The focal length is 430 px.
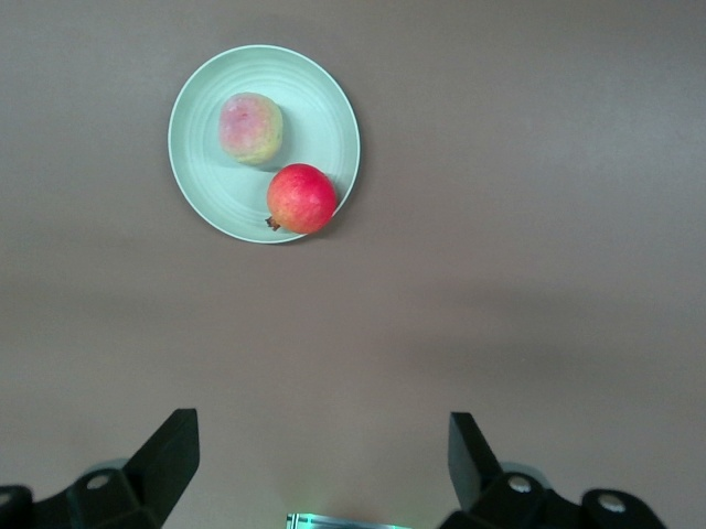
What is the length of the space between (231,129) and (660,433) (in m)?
0.68

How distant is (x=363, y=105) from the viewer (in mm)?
512

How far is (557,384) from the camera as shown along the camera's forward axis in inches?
22.55

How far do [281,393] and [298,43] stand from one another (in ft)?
1.47

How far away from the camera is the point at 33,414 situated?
605mm

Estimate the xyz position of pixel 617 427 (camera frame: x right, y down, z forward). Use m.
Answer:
(0.360, 0.222, 0.582)

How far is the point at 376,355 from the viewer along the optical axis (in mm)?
571

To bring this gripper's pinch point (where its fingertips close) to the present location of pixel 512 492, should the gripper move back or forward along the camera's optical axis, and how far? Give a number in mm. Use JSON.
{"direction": "back", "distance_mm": 63}

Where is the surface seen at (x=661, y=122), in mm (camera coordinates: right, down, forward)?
(365, -172, 505)

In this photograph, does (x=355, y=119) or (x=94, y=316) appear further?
(x=94, y=316)

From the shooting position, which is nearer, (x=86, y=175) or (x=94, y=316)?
(x=86, y=175)

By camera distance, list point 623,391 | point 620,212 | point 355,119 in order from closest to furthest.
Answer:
point 355,119
point 620,212
point 623,391

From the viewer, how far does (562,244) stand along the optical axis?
537mm

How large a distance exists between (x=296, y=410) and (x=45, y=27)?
567 mm

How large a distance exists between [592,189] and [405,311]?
278 millimetres

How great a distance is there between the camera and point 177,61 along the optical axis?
0.51m

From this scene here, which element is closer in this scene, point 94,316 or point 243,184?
point 243,184

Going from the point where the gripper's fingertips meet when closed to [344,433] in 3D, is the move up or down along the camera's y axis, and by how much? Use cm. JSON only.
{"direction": "down", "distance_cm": 17.5}

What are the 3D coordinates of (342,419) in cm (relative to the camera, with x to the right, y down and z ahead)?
(-1.8, 21.2, 59.1)

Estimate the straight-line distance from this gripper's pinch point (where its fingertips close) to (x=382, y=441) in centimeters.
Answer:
47.3

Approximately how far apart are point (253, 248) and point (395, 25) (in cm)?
31.7

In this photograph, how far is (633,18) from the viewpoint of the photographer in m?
0.48

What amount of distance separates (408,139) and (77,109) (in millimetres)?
409

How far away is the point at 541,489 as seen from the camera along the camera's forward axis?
103 mm

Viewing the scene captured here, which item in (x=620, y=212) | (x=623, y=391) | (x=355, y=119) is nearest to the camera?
(x=355, y=119)

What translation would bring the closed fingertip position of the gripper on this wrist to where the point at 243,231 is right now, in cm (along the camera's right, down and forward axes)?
(-12.9, -10.2, 36.5)

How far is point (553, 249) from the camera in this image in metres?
0.54
